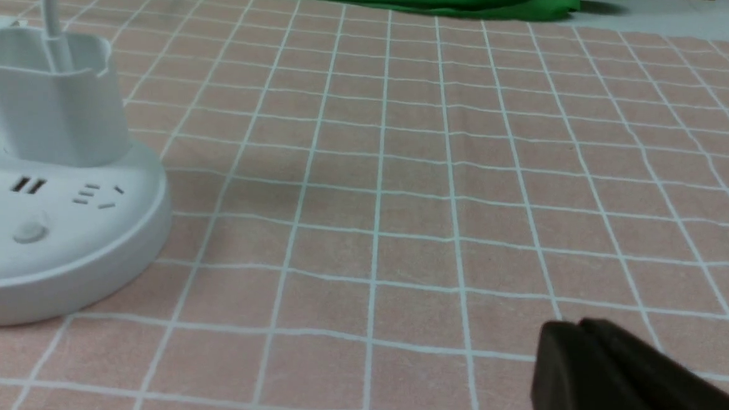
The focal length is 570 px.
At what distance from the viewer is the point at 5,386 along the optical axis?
0.240 metres

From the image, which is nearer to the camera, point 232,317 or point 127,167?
point 232,317

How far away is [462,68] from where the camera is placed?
20.04 inches

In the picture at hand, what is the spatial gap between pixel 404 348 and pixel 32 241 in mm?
180

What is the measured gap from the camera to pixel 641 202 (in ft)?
1.232

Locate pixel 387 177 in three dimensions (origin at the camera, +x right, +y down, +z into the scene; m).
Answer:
(0.016, -0.018, 0.376)

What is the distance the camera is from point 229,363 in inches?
10.16

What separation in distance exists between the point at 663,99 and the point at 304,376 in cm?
40.8

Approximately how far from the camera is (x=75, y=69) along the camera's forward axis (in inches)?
11.69

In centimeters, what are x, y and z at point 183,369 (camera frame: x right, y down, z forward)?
(-8.1, 7.3, 25.4)

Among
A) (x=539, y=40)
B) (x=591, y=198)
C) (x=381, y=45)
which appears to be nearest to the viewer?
(x=591, y=198)

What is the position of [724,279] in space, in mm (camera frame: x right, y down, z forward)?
(207, 43, 326)

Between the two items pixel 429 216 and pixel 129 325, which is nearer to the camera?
pixel 129 325

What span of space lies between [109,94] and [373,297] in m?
0.171

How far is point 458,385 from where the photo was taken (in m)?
0.258

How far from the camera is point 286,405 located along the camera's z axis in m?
0.244

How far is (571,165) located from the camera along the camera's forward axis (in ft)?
1.324

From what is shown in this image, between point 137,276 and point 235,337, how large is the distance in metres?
0.065

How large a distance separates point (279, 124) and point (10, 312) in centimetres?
21.3

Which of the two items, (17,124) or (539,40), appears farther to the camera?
(539,40)

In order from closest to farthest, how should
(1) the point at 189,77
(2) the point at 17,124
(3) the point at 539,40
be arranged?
(2) the point at 17,124, (1) the point at 189,77, (3) the point at 539,40

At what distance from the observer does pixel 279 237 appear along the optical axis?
323 mm

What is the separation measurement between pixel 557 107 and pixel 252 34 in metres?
0.278
